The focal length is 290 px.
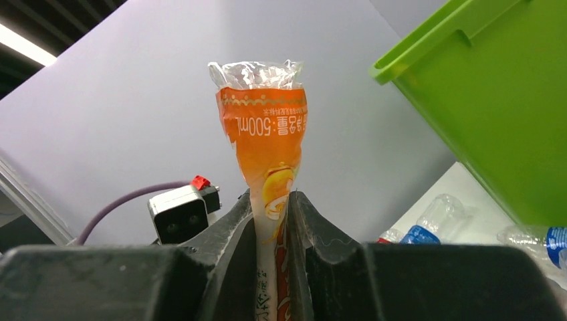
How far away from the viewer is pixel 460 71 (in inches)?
15.03

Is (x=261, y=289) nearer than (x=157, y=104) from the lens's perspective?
Yes

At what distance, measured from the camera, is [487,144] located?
412 mm

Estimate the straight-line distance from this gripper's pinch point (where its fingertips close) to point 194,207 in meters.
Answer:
0.12

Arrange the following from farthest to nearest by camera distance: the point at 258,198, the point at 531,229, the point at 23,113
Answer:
the point at 23,113 > the point at 531,229 > the point at 258,198

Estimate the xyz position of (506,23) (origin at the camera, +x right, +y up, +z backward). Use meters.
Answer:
(0.275, 0.167, -0.351)

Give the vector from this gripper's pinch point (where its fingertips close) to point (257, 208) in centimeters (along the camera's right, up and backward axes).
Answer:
(-0.6, 0.0, 3.8)

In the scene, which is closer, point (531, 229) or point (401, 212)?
point (531, 229)

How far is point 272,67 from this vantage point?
0.11 m

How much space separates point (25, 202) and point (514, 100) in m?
1.05

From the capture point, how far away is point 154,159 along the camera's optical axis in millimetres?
765

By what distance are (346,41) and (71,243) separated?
0.92 metres

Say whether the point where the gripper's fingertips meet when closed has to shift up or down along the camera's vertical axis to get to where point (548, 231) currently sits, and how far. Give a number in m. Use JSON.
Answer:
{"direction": "down", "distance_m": 0.081}

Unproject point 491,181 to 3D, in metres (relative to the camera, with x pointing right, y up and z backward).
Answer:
(0.318, -0.033, -0.436)

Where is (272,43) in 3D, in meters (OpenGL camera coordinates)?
(-0.025, 0.321, -0.800)

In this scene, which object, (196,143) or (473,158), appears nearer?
(473,158)

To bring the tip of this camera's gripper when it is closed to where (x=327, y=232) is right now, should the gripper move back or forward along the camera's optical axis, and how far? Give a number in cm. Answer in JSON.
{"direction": "back", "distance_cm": 6.0}

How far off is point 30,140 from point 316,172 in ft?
2.46

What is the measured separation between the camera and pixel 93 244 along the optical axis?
748 millimetres

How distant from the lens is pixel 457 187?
733mm

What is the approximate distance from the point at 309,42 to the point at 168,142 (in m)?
0.47

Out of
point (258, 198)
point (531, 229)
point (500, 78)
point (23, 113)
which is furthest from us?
point (23, 113)

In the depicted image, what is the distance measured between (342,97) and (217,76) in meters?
0.76

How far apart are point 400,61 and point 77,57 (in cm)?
78.2

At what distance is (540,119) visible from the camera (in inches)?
15.17

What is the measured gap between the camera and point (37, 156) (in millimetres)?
733

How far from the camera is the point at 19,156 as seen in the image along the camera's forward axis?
0.73 meters
